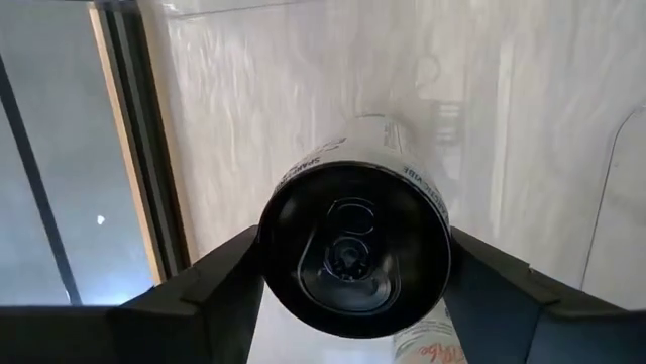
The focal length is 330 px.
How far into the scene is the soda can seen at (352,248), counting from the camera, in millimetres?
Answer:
around 93 mm
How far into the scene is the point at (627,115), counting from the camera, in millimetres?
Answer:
around 203 mm
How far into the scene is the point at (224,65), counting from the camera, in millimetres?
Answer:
around 238 mm
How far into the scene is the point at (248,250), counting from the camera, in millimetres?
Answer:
around 84 mm
